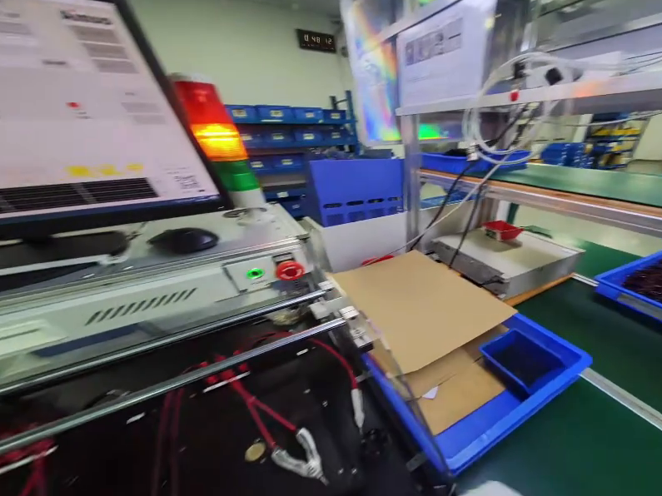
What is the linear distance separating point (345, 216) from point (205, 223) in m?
0.456

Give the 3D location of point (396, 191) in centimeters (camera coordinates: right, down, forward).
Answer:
(24.2, -28.3, 94.7)

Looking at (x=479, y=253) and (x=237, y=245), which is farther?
(x=479, y=253)

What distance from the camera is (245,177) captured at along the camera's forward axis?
51.0cm

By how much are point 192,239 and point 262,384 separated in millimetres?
467

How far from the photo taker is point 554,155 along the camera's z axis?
4596mm

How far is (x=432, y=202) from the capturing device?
112.3cm

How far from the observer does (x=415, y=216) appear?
94.0 cm

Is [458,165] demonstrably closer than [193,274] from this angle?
No

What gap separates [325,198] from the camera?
874 millimetres

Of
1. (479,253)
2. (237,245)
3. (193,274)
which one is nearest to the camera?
(193,274)

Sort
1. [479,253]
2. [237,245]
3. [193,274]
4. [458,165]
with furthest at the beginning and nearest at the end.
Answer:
[479,253]
[458,165]
[237,245]
[193,274]

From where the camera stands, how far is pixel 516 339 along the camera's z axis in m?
0.514

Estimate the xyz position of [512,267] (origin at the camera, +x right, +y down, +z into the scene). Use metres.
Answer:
(0.576, 0.082, 0.714)

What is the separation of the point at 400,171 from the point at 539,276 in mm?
677

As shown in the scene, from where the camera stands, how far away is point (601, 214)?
0.345 m

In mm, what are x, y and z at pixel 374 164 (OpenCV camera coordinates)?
(146, -365, 857)

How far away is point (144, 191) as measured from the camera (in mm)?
464

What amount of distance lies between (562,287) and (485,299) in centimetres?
49.6

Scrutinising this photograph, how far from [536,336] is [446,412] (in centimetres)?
27.3

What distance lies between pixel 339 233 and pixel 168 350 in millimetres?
603

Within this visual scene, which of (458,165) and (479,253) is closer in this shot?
(458,165)

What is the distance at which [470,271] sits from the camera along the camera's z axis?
856 mm
